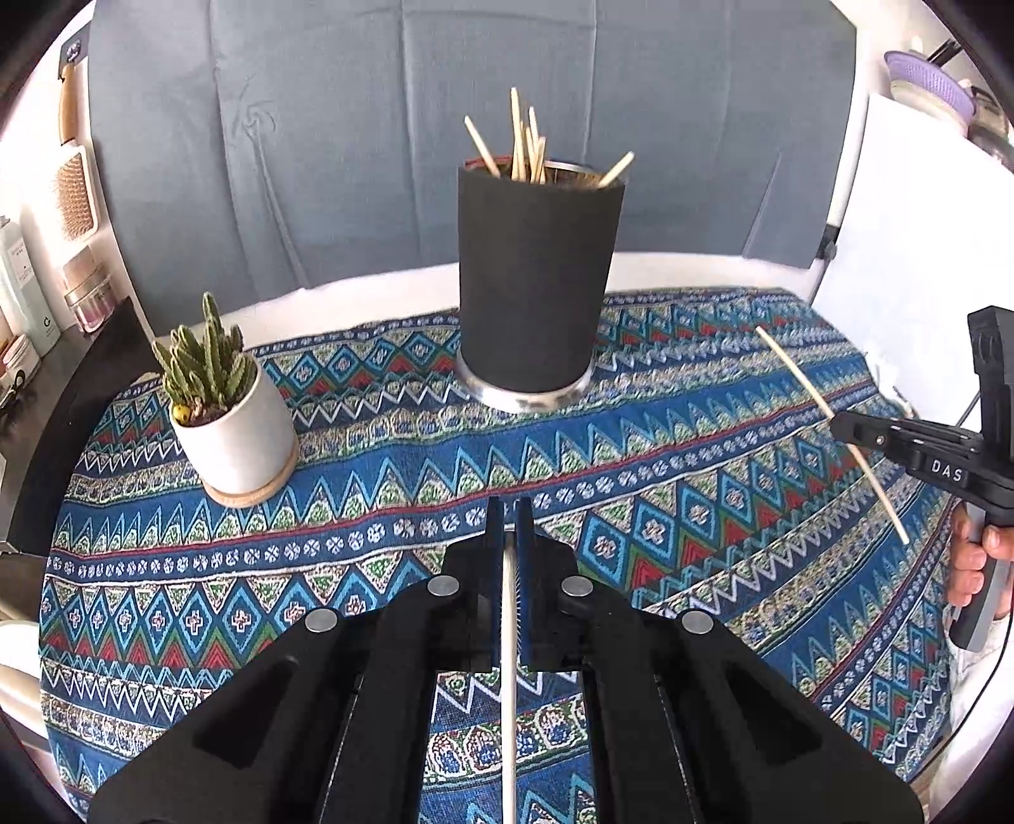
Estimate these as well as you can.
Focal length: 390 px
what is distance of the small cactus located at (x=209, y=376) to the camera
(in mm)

Close to 171 mm.

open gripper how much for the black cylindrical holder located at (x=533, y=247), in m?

Somewhere near 0.097 m.

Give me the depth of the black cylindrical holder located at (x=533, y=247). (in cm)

It's about 20.7 cm away.

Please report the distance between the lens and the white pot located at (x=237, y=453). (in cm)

That's 18.7 cm.

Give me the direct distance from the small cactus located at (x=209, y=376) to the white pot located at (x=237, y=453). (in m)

About 0.048 m apart.

